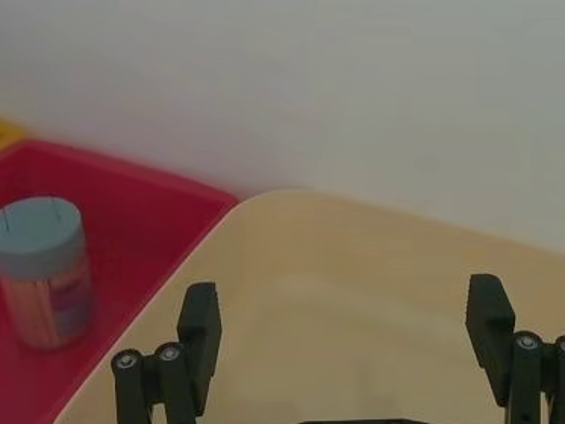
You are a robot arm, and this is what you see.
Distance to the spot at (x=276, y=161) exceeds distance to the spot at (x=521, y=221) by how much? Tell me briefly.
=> Estimated 5 centimeters.
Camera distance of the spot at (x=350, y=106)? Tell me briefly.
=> 35 centimeters from the camera.
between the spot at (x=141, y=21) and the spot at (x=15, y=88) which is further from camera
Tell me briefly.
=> The spot at (x=15, y=88), by depth.
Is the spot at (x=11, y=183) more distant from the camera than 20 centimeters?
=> Yes.
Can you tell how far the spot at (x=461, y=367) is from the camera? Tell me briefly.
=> About 37 centimeters.
